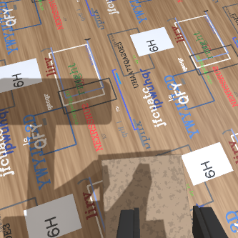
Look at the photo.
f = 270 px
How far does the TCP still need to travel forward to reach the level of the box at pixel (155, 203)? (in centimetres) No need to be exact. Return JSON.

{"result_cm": 9}

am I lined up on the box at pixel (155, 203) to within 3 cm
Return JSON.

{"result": false}

